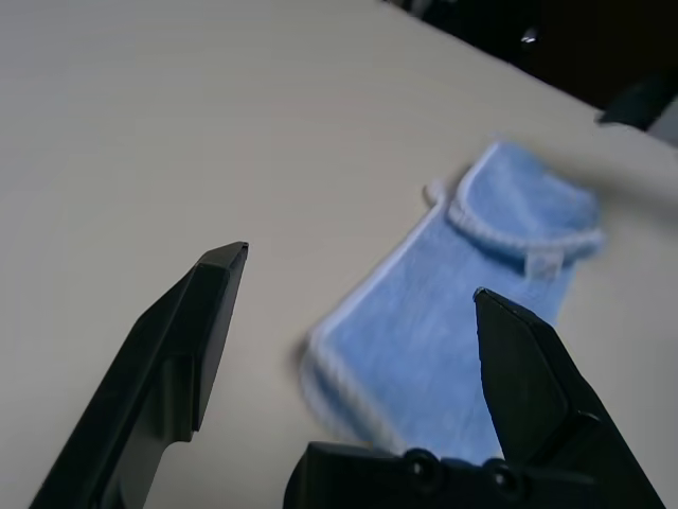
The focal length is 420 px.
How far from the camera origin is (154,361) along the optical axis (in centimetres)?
7.4

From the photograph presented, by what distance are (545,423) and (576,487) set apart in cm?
2.6

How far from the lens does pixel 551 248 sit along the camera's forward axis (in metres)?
0.312

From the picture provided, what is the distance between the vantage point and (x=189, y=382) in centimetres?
7.8

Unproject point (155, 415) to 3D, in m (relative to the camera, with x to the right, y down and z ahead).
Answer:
(-0.033, 0.028, 0.074)

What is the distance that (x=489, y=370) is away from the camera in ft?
0.367

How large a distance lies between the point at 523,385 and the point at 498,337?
1.7cm

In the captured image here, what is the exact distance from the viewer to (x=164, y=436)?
8.0 centimetres

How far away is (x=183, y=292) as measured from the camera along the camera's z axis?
9.1 centimetres

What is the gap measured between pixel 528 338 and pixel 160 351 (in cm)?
8.0

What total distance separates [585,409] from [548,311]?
0.228 m

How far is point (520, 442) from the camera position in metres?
0.093

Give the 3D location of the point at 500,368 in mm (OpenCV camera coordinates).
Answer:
(42, 29, 107)

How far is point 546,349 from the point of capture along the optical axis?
9.3 cm

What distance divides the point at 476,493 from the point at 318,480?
2.2 centimetres

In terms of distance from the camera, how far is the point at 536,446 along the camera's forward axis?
8.7 cm

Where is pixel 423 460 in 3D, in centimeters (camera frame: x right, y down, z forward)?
(1.2, 3.0, 6.2)
